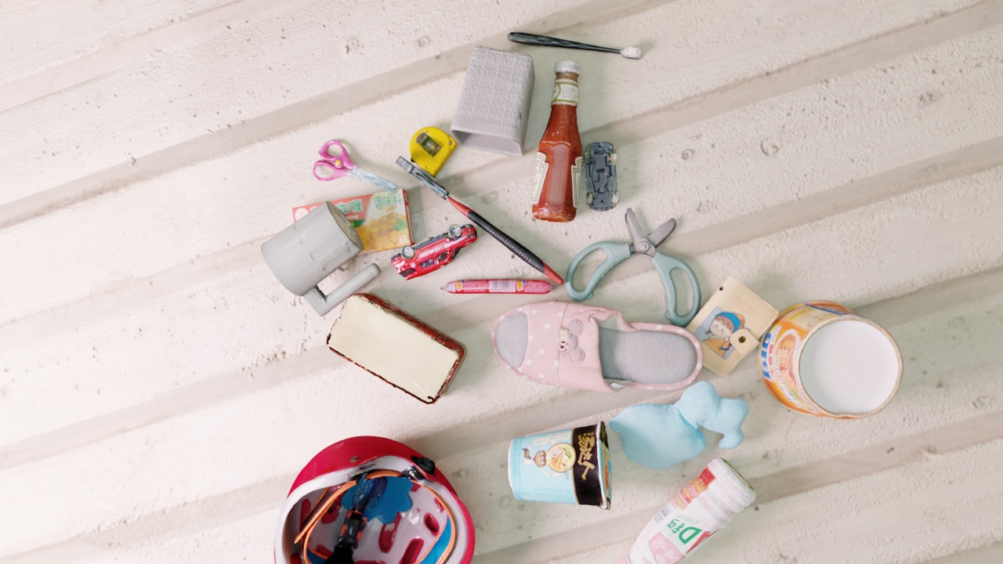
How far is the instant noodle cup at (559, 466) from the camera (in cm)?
91.3
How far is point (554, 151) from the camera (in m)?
0.903
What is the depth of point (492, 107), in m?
0.881
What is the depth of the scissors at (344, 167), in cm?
96.9
